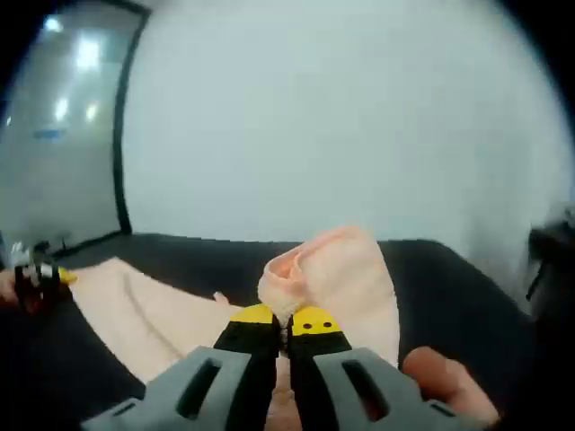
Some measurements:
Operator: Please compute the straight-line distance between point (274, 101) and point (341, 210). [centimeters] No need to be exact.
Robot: Point (274, 101) and point (341, 210) are 35 centimeters apart.
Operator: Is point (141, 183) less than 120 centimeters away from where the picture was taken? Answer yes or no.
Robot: Yes
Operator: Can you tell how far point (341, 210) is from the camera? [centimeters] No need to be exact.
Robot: Looking through the camera, point (341, 210) is about 48 centimeters away.
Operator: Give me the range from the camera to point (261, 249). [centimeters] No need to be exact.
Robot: The distance from the camera to point (261, 249) is 48 centimeters.
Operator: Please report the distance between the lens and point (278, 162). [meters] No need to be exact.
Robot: Point (278, 162) is at a depth of 0.49 meters.
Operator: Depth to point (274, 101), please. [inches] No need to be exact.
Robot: In this image, the depth of point (274, 101) is roughly 18 inches.
